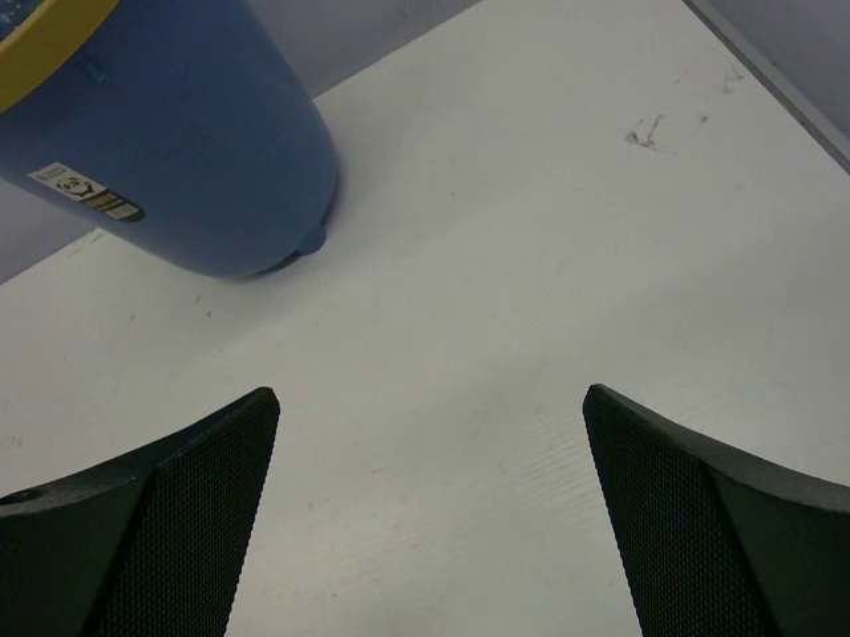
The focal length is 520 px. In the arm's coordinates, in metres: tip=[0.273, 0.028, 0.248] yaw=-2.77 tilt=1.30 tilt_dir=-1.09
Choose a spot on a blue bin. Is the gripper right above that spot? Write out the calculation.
Blue bin: at (175, 133)
Where the gripper would land: (562, 483)
Offset right in the image ≈ -0.201 m
Offset up in the image ≈ 0.208 m
Image right, in the arm's axes = (cos(yaw), sin(yaw)) = (cos(-2.77), sin(-2.77)) = (-0.932, -0.363)
Image up, in the arm's axes = (-sin(yaw), cos(yaw)) = (0.363, -0.932)
Move = offset right × image right + offset up × image up = -0.201 × (-0.932, -0.363) + 0.208 × (0.363, -0.932) = (0.263, -0.121) m
New position = tip + move = (0.273, 0.028) + (0.263, -0.121) = (0.536, -0.093) m
Length of the move = √(0.263² + (-0.121)²) = 0.289 m
Lined up (within 0.02 m)? 0.289 ≥ 0.02, so no
